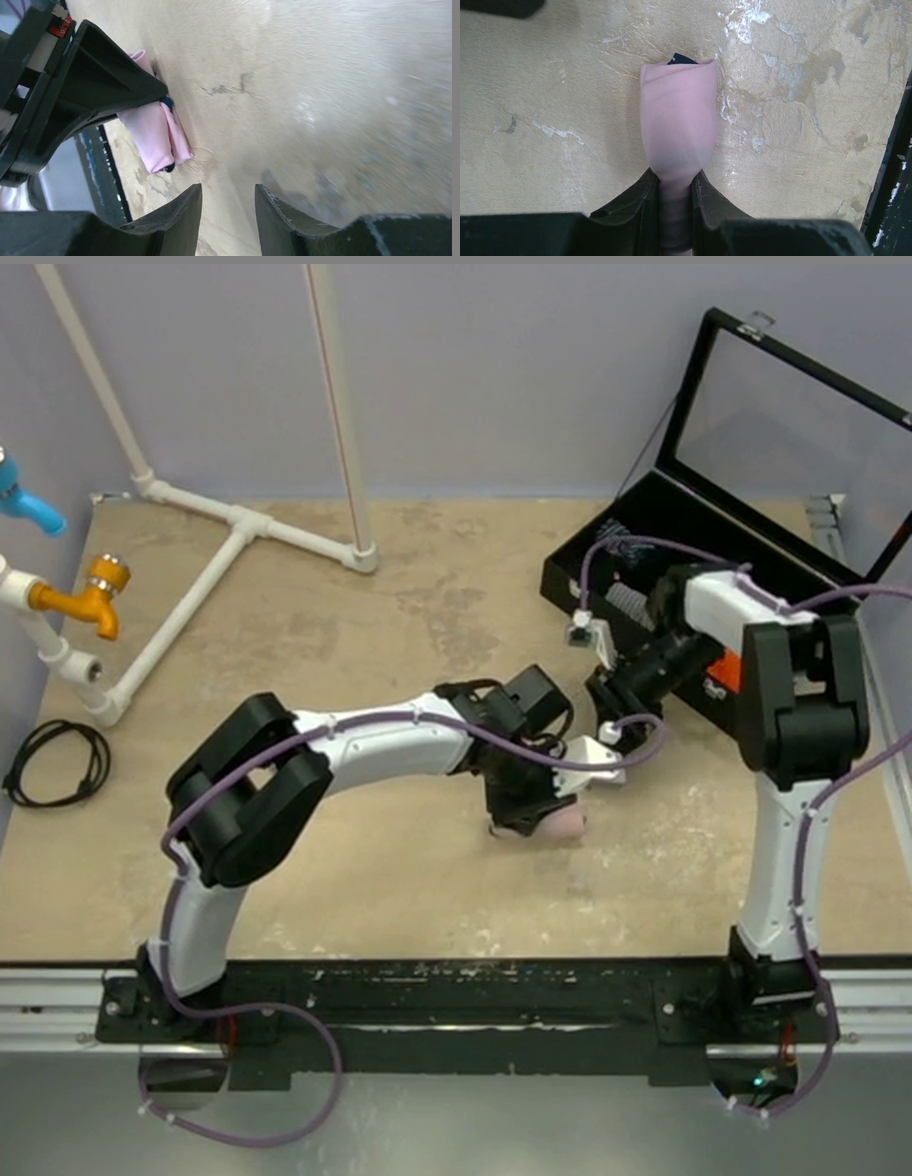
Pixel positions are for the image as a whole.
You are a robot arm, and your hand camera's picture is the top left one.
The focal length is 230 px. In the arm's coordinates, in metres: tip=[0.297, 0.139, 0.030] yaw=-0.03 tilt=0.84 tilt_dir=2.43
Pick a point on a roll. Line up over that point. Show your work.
Roll: pixel (154, 133)
Where the gripper would land: (251, 174)
Offset right in the image ≈ -0.079 m
Offset up in the image ≈ 0.024 m
Image right, in the arm's axes = (cos(yaw), sin(yaw)) = (cos(-0.03), sin(-0.03)) = (1.000, -0.030)
Image up, in the arm's axes = (-sin(yaw), cos(yaw)) = (0.030, 1.000)
Move = offset right * image right + offset up * image up = -0.079 * (1.000, -0.030) + 0.024 * (0.030, 1.000) = (-0.078, 0.026) m
New position = tip + move = (0.297, 0.139) + (-0.078, 0.026) = (0.219, 0.165) m
Distance to move = sqrt((-0.078)^2 + 0.026^2) = 0.082 m
Already lined up (within 0.02 m)? 0.082 >= 0.02, so no
